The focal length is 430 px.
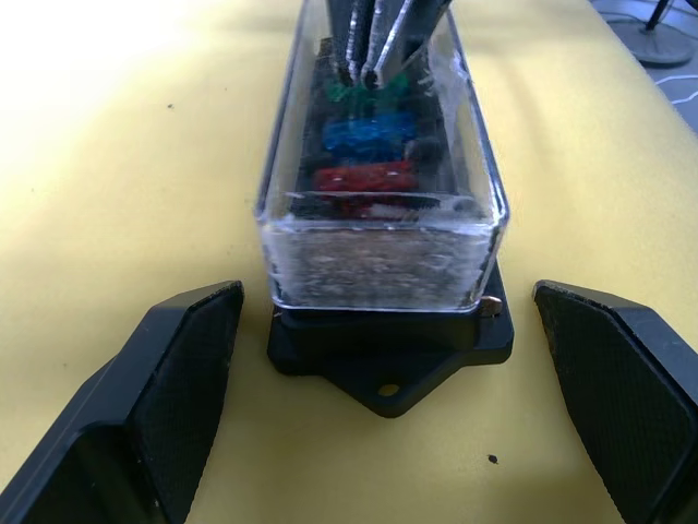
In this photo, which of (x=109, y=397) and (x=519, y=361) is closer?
(x=109, y=397)

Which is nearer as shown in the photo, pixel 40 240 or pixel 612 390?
pixel 612 390

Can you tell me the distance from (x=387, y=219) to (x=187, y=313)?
3.9cm

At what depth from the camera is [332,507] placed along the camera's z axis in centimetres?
7.6

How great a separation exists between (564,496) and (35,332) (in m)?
0.12

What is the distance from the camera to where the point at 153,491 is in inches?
2.40

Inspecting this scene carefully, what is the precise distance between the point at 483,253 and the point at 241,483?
0.06m

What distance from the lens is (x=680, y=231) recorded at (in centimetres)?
11.7

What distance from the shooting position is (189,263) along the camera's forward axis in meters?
0.11

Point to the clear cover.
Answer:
(382, 235)

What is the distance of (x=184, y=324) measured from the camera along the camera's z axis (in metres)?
0.07

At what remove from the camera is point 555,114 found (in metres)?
0.15

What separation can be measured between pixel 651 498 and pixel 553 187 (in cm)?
8.9

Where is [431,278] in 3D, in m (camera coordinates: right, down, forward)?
(0.015, 0.004, 0.076)

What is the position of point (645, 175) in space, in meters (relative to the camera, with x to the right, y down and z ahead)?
(0.092, -0.026, 0.132)

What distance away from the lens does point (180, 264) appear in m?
0.11

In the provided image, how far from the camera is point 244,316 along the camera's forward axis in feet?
0.34
